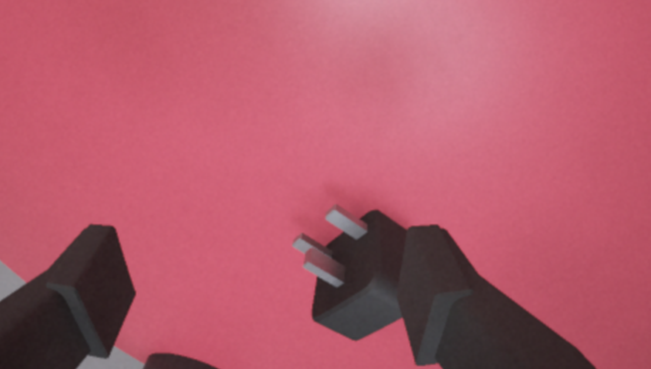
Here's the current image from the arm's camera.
nearest pick (pixel [309, 274], pixel [244, 40]): pixel [244, 40]
the plug at [358, 274] depth value (mm): 144
camera distance difference pixel [253, 325] vs pixel [585, 53] (mm): 120
depth of pixel [385, 98] (mm): 136
pixel [383, 138] depth estimate (mm): 146
camera range to pixel [641, 131] (mm): 132
3D dist the plug at [358, 274] to pixel [585, 53] (mm): 116
